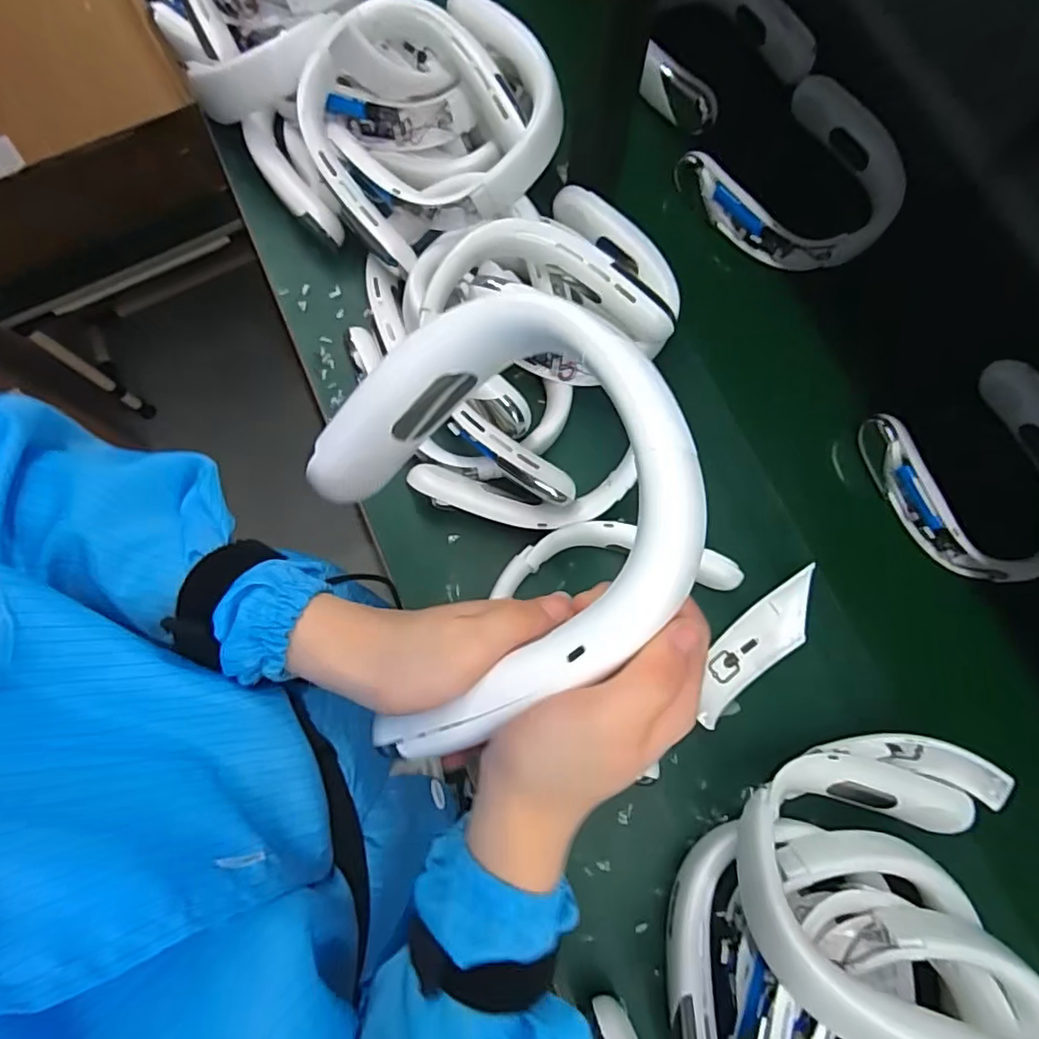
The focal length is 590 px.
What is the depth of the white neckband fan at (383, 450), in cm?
27.5
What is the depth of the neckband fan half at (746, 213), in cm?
65.9
